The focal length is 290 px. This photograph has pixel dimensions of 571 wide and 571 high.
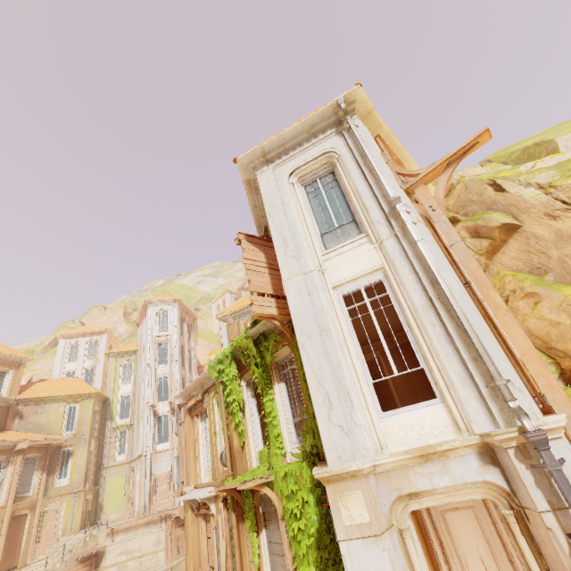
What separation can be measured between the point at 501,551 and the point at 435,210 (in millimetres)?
6892

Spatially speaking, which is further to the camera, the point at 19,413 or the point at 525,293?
the point at 19,413

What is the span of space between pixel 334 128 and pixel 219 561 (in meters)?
15.8

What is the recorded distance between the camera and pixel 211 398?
45.3ft

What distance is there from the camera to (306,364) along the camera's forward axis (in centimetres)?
582

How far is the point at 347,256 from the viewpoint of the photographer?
666cm

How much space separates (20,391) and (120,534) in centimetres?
1742

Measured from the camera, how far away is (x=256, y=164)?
8.85 meters

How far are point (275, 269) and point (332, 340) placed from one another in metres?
4.91

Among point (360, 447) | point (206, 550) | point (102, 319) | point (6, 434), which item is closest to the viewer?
point (360, 447)

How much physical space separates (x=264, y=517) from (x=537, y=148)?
1894 cm

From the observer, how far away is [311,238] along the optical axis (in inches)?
286

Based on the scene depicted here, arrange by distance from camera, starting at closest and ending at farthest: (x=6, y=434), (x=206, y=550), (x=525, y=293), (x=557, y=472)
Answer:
1. (x=557, y=472)
2. (x=525, y=293)
3. (x=206, y=550)
4. (x=6, y=434)

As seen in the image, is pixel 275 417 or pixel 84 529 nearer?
pixel 275 417

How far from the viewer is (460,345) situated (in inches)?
189

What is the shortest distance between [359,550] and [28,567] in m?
29.9

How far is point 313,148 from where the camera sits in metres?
8.30

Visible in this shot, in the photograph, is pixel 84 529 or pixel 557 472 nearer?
pixel 557 472

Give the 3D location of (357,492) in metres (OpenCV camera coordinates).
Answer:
(1.13, 3.24, 4.48)

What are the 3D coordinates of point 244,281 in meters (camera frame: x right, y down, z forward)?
(-9.35, -0.92, 65.75)

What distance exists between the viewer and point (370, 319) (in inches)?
415

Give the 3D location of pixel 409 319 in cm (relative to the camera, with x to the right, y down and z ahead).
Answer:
(241, 67, 553)

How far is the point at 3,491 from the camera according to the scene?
2217 cm
